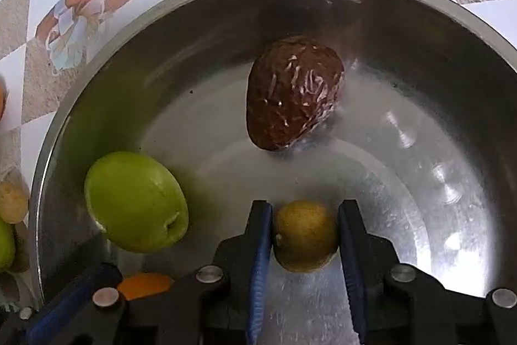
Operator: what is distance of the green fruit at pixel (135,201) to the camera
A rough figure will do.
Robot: roughly 110 mm
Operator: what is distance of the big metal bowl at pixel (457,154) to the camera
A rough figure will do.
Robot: roughly 126 mm
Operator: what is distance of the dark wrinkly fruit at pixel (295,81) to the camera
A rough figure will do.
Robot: roughly 115 mm
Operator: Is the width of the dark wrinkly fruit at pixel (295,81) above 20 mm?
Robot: yes
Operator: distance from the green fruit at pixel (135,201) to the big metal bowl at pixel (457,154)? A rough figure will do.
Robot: roughly 124 mm
